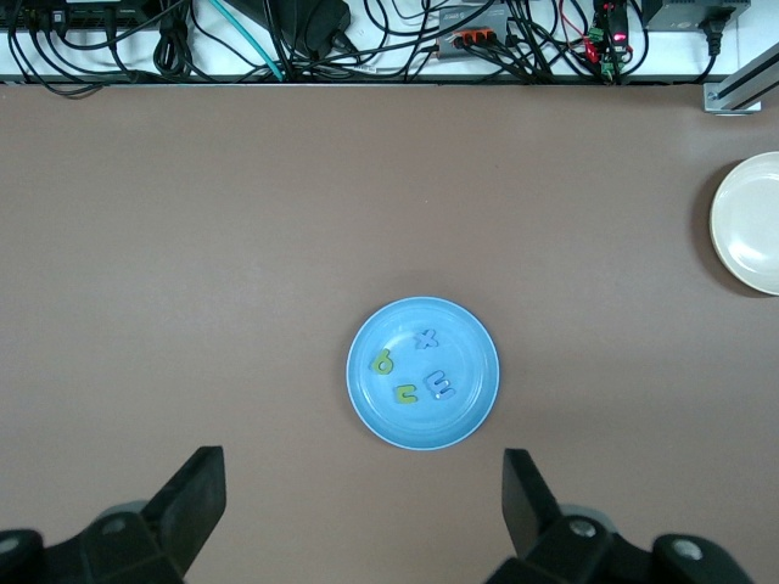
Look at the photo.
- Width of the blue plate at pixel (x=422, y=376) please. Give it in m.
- 0.198 m.
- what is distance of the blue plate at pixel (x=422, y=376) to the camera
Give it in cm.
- 63.4 cm.
